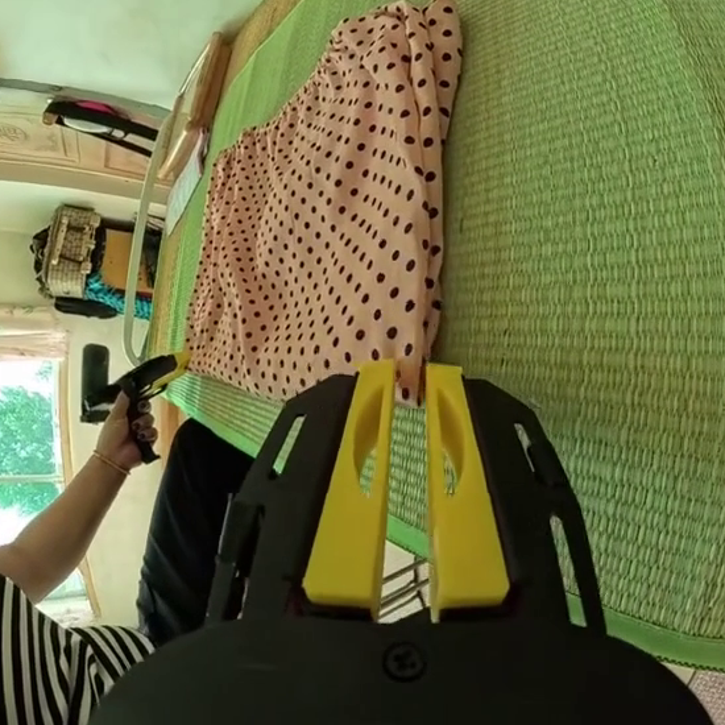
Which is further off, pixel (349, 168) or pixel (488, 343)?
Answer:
pixel (349, 168)
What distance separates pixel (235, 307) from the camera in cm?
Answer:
42.7
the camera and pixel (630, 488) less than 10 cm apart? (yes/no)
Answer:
no
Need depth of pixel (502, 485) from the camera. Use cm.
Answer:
7.4
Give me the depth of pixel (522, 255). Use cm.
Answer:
18.5
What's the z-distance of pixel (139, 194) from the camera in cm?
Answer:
198.6
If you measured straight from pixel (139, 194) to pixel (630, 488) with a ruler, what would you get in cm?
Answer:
265.3
